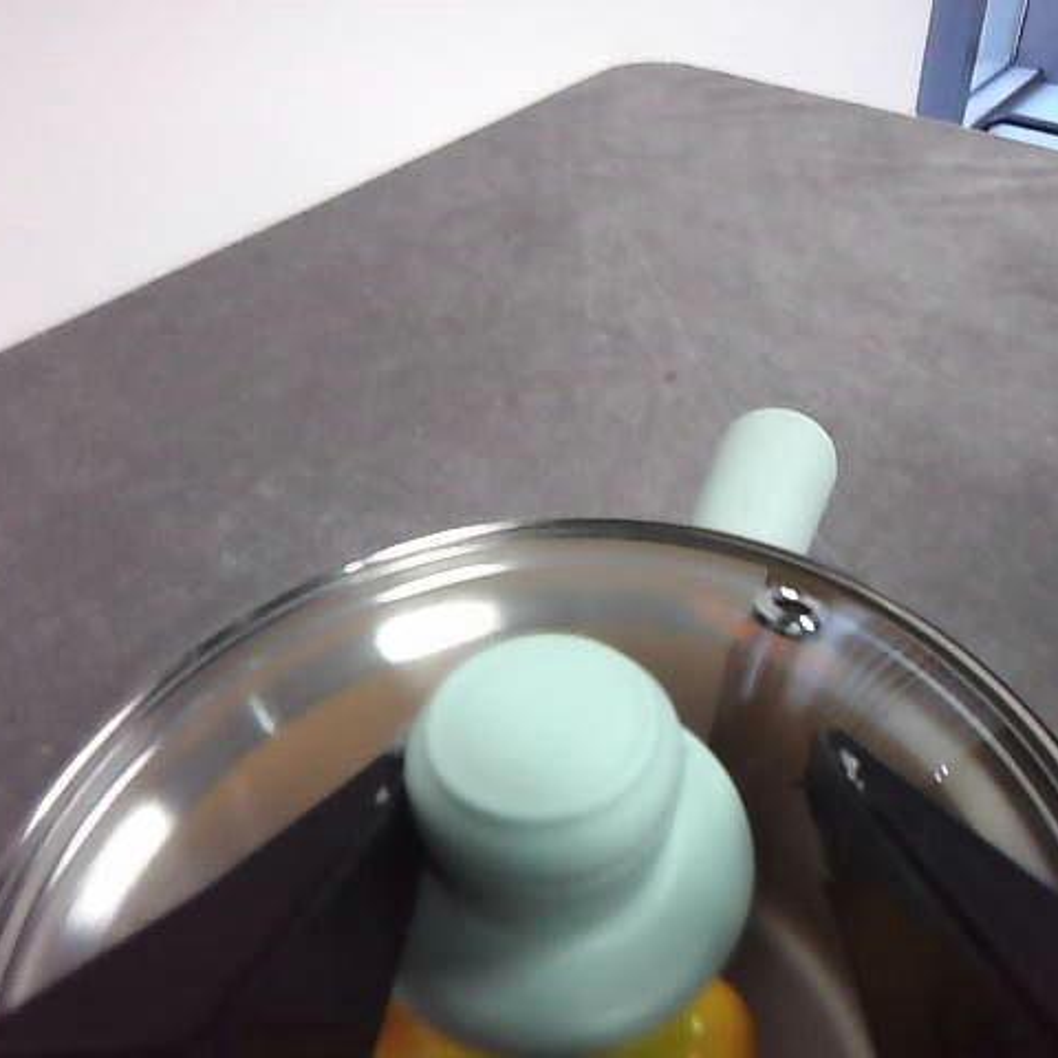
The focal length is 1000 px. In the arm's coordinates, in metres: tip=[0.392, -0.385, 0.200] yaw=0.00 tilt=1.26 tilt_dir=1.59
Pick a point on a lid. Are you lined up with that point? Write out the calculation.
Lid: pixel (563, 728)
Going straight down, the gripper lands at: (622, 732)
Gap right in the picture: about -0.005 m
Gap up in the picture: about -0.017 m
Picture right, in the arm's axes = (cos(yaw), sin(yaw)) = (cos(0.00), sin(0.00)) = (1.000, 0.000)
Picture up, in the arm's axes = (-sin(yaw), cos(yaw)) = (0.000, 1.000)
Move = gap right * picture right + gap up * picture up = -0.005 * (1.000, 0.000) + (-0.017) * (0.000, 1.000) = (-0.005, -0.017) m
New position = tip + move = (0.392, -0.385) + (-0.005, -0.017) = (0.387, -0.402) m
Distance to move = sqrt((-0.005)^2 + (-0.017)^2) = 0.018 m
Lined up (within 0.02 m)? 0.018 < 0.02, so yes
